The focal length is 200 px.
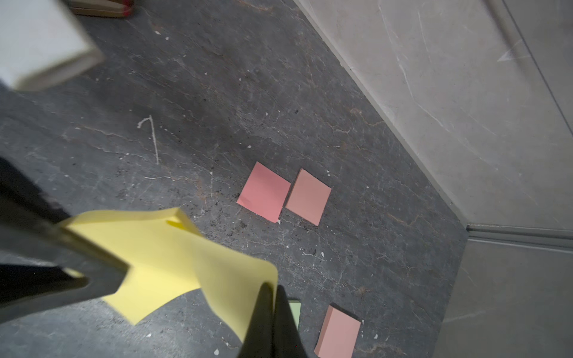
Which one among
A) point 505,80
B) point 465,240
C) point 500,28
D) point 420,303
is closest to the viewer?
point 500,28

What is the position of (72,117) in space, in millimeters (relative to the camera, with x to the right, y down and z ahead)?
(-262, -75, 258)

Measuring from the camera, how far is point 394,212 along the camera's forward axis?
0.480m

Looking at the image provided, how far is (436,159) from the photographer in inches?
20.47

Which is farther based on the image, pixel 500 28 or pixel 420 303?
pixel 420 303

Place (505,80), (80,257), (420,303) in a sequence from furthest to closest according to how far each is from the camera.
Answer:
(420,303) > (505,80) > (80,257)

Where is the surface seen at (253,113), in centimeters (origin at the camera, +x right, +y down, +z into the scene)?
(-4.0, -11.0, 35.8)

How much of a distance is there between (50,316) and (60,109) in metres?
0.234

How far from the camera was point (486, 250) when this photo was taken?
0.584m

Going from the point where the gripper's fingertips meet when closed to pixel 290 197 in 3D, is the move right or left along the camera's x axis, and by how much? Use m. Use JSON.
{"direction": "right", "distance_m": 0.026}

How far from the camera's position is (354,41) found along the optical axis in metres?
0.432

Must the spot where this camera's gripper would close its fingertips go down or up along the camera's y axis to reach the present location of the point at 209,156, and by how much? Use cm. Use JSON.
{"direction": "up", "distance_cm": 8.5}

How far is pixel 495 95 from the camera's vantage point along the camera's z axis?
36.7cm

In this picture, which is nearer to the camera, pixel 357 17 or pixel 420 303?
pixel 357 17

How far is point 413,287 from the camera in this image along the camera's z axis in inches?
19.00

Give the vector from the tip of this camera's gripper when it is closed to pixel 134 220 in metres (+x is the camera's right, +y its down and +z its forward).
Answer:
(-0.075, -0.030, 0.011)

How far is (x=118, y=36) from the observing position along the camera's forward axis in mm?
288

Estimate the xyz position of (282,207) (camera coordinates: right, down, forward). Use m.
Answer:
(0.011, 0.047, 0.365)

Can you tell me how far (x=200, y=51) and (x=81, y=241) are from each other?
32.9 centimetres

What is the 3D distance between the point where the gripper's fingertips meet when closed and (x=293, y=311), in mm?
298

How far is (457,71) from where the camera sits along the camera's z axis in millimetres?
374

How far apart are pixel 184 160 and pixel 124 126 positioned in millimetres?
87

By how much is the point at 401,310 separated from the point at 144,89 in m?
0.648

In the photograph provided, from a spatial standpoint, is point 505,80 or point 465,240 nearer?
point 505,80

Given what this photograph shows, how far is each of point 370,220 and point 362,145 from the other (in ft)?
0.522

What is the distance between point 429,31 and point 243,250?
1.580ft

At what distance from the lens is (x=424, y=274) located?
0.504m
